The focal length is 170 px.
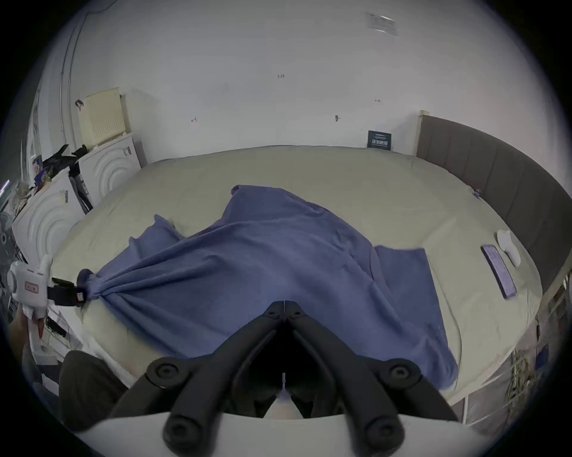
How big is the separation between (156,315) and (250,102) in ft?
3.75

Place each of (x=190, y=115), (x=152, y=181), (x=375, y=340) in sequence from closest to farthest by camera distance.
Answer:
(x=375, y=340)
(x=152, y=181)
(x=190, y=115)

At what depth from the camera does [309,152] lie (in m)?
0.81

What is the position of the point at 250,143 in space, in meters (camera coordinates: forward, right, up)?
(1.023, -0.235, 0.567)

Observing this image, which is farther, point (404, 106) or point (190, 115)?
point (190, 115)

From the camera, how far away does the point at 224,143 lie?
102.6 centimetres

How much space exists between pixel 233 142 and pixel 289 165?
636mm

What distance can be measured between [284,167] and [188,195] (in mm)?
355

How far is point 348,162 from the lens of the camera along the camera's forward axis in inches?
25.84

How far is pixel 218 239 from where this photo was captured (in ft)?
0.83

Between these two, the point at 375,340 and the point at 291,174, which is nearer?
the point at 375,340

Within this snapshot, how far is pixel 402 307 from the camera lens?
0.18 metres

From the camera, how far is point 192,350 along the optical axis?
0.14 metres

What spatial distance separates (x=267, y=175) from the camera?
552mm

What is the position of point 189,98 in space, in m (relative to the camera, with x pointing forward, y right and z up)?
(0.817, -0.667, 0.910)

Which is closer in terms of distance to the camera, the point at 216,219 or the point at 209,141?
the point at 216,219

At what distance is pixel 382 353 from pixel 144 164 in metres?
1.88

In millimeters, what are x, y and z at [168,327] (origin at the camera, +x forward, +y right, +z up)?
(154, -147, -124)

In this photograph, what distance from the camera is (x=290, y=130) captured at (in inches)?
37.69

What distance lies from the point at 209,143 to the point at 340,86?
949 millimetres

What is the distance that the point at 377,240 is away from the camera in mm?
292

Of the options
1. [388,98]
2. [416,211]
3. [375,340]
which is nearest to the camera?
[375,340]

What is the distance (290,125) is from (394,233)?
36.98 inches
